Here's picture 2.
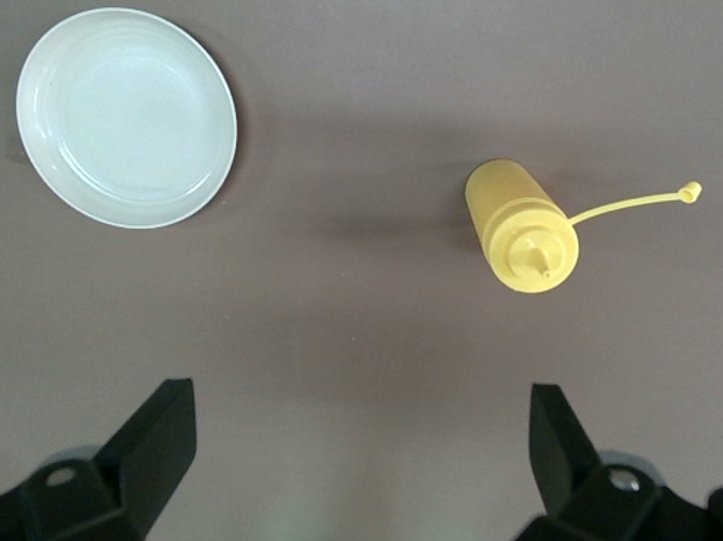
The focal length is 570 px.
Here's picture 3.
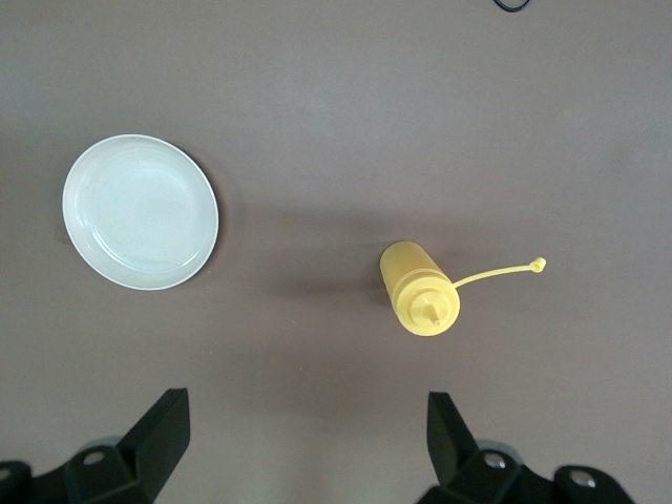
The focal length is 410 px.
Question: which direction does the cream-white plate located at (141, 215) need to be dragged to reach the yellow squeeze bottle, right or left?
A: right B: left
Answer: A

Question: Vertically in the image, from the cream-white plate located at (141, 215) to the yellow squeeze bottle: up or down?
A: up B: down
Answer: B

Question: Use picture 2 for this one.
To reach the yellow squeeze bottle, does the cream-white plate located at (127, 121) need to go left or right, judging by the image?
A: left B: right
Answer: B

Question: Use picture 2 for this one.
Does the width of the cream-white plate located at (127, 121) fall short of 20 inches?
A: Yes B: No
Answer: A

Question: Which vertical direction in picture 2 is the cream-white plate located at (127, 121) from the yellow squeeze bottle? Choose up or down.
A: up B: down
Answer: A

